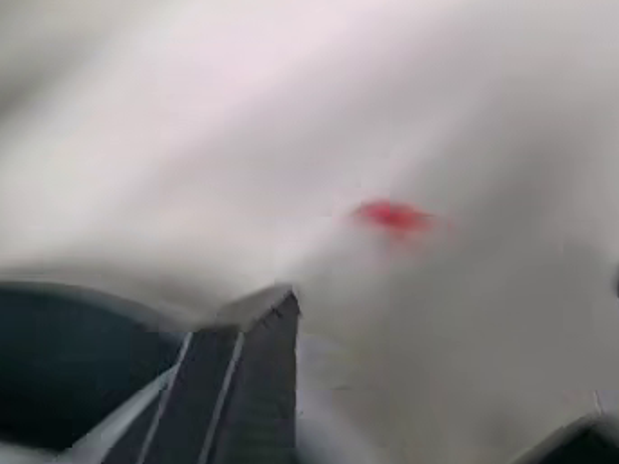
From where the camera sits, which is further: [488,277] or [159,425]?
[488,277]

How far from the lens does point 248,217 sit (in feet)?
0.493

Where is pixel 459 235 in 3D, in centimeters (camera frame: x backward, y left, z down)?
(-14.1, -3.0, 0.1)

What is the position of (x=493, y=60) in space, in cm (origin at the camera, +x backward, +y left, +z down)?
(-15.6, -4.2, -3.9)

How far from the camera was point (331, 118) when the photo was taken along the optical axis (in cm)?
15.7

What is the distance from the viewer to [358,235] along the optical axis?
0.145m

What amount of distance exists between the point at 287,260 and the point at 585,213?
6.1cm

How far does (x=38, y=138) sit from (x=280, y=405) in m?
0.107

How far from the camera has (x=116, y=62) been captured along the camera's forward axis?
173 millimetres

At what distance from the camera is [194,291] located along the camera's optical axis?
0.145 m

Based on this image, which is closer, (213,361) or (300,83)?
(213,361)

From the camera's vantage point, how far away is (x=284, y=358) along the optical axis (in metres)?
0.096

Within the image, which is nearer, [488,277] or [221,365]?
[221,365]

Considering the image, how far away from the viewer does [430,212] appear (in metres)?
0.144

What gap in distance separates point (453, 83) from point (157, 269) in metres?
0.075

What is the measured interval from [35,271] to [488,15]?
114mm

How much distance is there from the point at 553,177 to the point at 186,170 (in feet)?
0.257

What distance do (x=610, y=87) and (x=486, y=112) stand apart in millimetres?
28

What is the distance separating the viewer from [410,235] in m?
0.143

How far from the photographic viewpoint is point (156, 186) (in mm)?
157

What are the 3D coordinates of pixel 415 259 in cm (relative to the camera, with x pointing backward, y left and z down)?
(-14.0, -2.1, 0.5)
